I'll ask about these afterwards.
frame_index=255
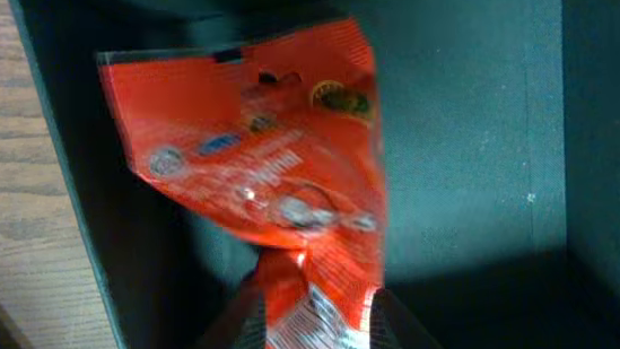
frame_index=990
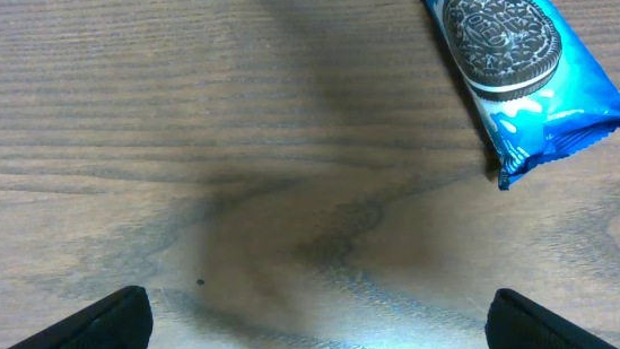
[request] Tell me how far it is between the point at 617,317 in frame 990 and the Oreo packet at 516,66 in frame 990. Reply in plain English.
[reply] The vector from the point at 617,317 in frame 990 to the Oreo packet at 516,66 in frame 990 has a length of 11.5 cm.
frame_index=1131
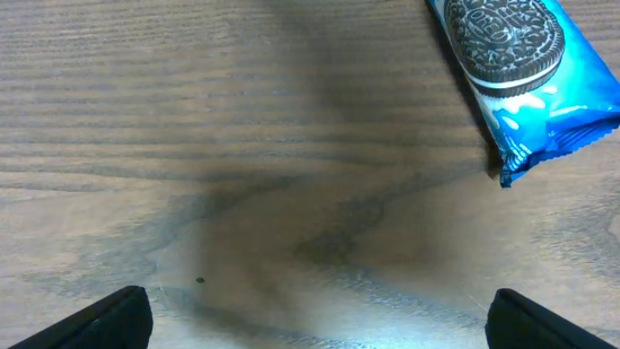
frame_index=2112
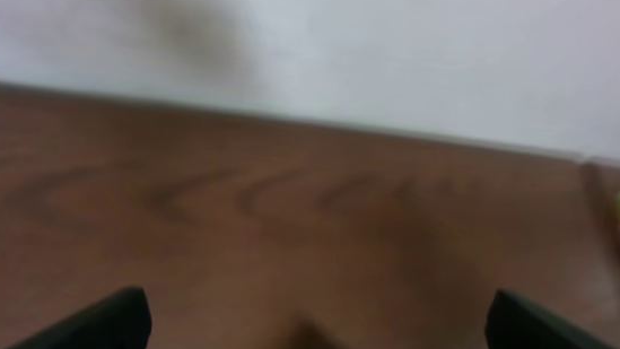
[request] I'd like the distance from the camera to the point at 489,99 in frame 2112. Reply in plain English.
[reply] From where the picture was taken, the point at 489,99 in frame 2112 is about 55.7 cm away.
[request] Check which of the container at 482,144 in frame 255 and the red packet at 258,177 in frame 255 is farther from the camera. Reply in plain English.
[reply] Seen from the camera, of the container at 482,144 in frame 255 and the red packet at 258,177 in frame 255 the further one is the container.
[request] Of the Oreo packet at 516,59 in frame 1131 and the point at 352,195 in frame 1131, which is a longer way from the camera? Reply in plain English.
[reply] Ranking the Oreo packet at 516,59 in frame 1131 and the point at 352,195 in frame 1131 by depth, the farther comes out as the point at 352,195 in frame 1131.
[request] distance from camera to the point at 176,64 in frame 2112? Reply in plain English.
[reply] Measured from the camera, the point at 176,64 in frame 2112 is 39.0 cm away.
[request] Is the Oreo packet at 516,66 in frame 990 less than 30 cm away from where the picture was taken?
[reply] yep
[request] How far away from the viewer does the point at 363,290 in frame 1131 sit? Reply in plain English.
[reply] Judging by eye, the point at 363,290 in frame 1131 is 15.5 cm from the camera.
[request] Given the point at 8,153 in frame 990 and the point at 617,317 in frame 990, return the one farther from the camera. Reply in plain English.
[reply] For the point at 8,153 in frame 990 versus the point at 617,317 in frame 990, the deeper object is the point at 8,153 in frame 990.
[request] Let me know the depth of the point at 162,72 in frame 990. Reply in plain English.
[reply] The camera sees the point at 162,72 in frame 990 at a depth of 17.6 cm.
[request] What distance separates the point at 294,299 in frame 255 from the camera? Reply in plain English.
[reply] Seen from the camera, the point at 294,299 in frame 255 lies at a depth of 12.5 cm.
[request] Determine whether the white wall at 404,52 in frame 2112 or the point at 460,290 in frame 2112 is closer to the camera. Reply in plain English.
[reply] From the camera's viewpoint, the closer of the white wall at 404,52 in frame 2112 and the point at 460,290 in frame 2112 is the white wall at 404,52 in frame 2112.
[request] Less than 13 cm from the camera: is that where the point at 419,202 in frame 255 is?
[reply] nope
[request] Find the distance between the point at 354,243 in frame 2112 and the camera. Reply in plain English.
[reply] The depth of the point at 354,243 in frame 2112 is 47.8 cm.
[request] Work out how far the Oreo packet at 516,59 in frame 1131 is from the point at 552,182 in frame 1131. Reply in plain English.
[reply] The 3D distance between the Oreo packet at 516,59 in frame 1131 and the point at 552,182 in frame 1131 comes to 6.4 cm.
